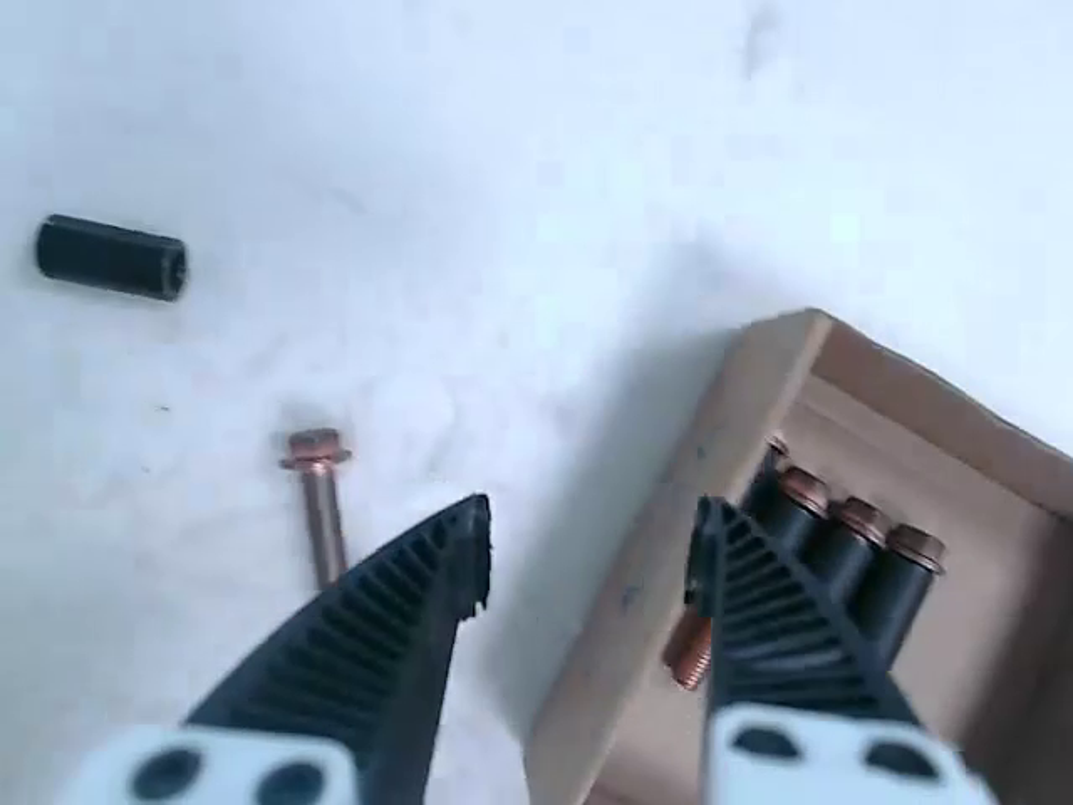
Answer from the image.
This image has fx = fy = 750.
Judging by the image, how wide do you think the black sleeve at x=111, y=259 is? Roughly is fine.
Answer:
Roughly 17 mm.
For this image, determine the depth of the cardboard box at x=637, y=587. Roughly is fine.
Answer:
Roughly 203 mm.
